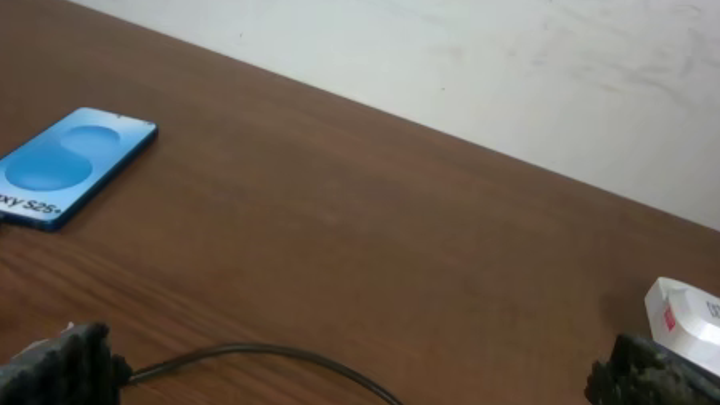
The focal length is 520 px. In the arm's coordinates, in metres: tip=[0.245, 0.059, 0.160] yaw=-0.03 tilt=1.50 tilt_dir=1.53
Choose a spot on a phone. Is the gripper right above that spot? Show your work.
Phone: pixel (36, 188)
Going straight down, the gripper lands: below the image
Offset right in the image ≈ -0.198 m
Offset up in the image ≈ 0.240 m
Image right, in the arm's axes = (cos(yaw), sin(yaw)) = (cos(-0.03), sin(-0.03)) = (1.000, -0.030)
Image up, in the arm's axes = (-sin(yaw), cos(yaw)) = (0.030, 1.000)
Move = offset right * image right + offset up * image up = -0.198 * (1.000, -0.030) + 0.240 * (0.030, 1.000) = (-0.191, 0.246) m
Goal = tip + move = (0.245, 0.059) + (-0.191, 0.246) = (0.054, 0.305) m
Length of the move = sqrt((-0.191)^2 + 0.246^2) = 0.311 m
Lined up (within 0.02 m)? 0.311 >= 0.02, so no
